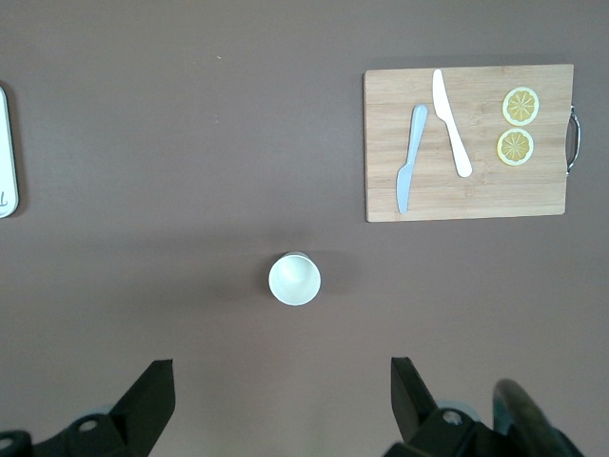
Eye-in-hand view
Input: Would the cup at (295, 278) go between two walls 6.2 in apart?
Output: yes
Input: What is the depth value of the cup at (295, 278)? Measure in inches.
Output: 23.6
